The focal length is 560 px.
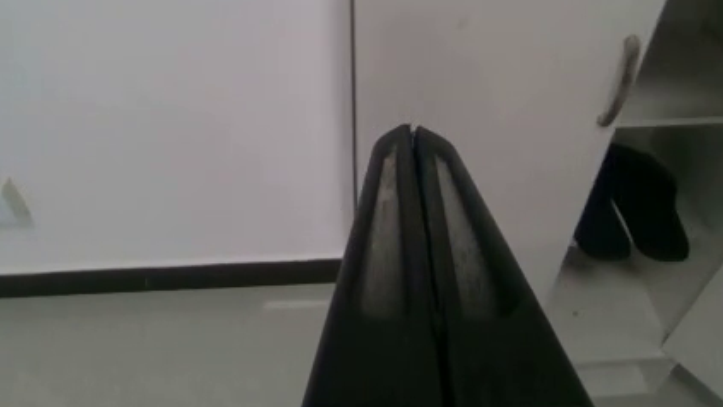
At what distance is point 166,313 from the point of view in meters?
0.993

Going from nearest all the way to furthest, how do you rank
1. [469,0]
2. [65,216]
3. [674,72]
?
1. [469,0]
2. [674,72]
3. [65,216]

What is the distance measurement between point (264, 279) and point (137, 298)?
22.7 cm

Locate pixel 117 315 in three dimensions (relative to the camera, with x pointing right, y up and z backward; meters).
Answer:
(-0.421, -0.192, -0.992)

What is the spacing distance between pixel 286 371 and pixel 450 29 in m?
0.691

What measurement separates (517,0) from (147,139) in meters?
0.571

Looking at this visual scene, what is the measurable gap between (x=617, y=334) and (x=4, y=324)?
99.9 centimetres

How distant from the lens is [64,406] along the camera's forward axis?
89.6 centimetres

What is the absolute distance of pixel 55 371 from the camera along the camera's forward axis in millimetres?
931

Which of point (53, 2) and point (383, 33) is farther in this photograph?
point (53, 2)

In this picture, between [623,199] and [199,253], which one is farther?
[199,253]

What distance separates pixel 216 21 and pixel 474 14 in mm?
380

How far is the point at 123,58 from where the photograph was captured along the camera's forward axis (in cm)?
68.6

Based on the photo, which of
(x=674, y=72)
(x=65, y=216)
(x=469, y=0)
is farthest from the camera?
(x=65, y=216)

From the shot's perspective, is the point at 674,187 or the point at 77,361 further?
the point at 77,361

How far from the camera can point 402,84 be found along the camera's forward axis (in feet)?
1.367

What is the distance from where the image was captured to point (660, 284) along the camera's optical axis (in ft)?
2.701

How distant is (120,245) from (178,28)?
426 mm

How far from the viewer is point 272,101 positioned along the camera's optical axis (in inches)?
29.27

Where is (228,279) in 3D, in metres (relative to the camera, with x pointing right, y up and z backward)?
(-0.232, -0.131, -0.999)

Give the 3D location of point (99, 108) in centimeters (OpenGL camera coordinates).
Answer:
(-34.3, 12.5, -73.7)

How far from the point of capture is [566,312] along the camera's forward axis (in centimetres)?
85.4

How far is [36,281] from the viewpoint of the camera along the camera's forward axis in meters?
0.977
